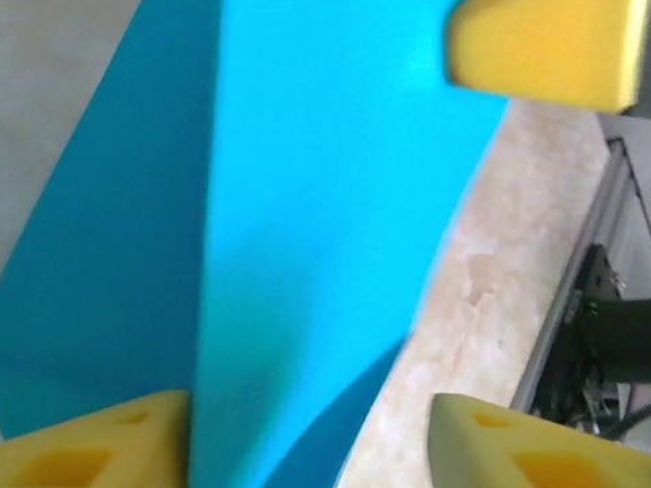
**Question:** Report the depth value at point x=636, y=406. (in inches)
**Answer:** 18.2 inches.

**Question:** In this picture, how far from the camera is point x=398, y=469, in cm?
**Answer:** About 23.6 centimetres.

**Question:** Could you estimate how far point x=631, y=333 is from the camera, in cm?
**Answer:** The depth is 37.7 centimetres.

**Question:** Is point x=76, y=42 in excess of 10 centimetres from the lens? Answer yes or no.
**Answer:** Yes.

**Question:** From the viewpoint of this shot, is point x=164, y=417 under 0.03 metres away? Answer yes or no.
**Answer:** No.

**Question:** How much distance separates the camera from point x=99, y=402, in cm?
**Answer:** 11.5 centimetres, roughly.

